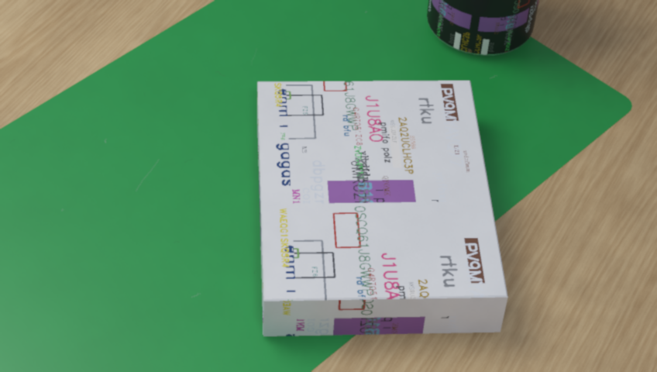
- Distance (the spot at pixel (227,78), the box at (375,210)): 17.3 cm
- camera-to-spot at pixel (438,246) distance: 80.6 cm
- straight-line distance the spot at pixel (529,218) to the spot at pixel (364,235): 11.9 cm
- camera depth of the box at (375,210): 82.2 cm
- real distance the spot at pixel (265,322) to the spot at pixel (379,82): 18.7 cm
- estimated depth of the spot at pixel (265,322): 79.0 cm
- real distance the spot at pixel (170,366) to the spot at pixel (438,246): 16.4 cm
